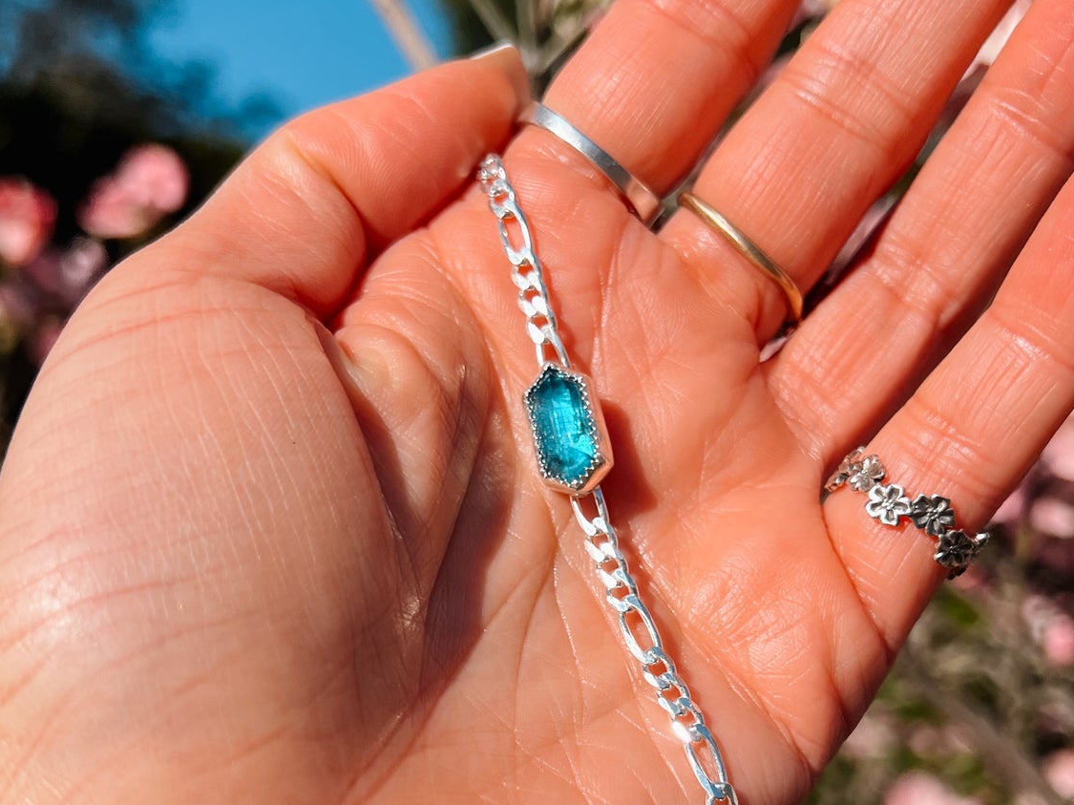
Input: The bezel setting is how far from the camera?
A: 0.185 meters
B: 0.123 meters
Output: A
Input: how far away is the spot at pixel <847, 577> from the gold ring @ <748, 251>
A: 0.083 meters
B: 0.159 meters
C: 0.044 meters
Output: C
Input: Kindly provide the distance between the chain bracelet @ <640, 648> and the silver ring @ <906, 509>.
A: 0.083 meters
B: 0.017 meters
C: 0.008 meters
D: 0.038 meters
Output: D
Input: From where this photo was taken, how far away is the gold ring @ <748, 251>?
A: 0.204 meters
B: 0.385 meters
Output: A
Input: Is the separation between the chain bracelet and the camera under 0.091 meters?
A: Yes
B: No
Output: B
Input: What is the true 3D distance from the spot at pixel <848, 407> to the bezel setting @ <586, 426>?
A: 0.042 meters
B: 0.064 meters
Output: A
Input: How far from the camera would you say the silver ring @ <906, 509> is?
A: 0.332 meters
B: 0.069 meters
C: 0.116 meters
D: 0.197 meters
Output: D
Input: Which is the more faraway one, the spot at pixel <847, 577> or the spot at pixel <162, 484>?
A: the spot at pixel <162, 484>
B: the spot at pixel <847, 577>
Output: B
